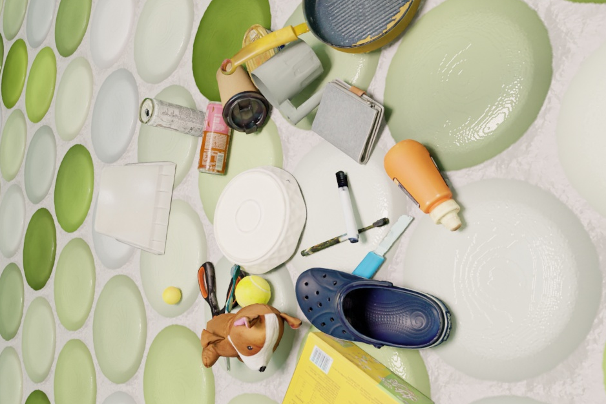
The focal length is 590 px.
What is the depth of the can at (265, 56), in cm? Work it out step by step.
Opposite edges: (248, 72), (282, 45)
Real span across the view: about 8.3 cm
Apparent span = sqrt((282 - 248)^2 + (72 - 45)^2) = 43 px
Distance = focal length * real span / apparent span = 590 * 8.3 / 43 = 113.9 cm
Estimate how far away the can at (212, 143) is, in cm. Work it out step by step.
Opposite edges: (220, 104), (210, 174)
Real span across the view: about 14.7 cm
Apparent span = sqrt((220 - 210)^2 + (174 - 104)^2) = 71 px
Distance = focal length * real span / apparent span = 590 * 14.7 / 71 = 122.2 cm
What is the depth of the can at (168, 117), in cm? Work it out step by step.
Opposite edges: (139, 109), (204, 125)
Real span across the view: about 14.5 cm
Apparent span = sqrt((204 - 139)^2 + (125 - 109)^2) = 67 px
Distance = focal length * real span / apparent span = 590 * 14.5 / 67 = 127.7 cm
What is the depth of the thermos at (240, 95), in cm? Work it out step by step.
Opposite edges: (243, 67), (243, 133)
Real span across the view: about 12.9 cm
Apparent span = 133 - 67 = 66 px
Distance = focal length * real span / apparent span = 590 * 12.9 / 66 = 115.3 cm
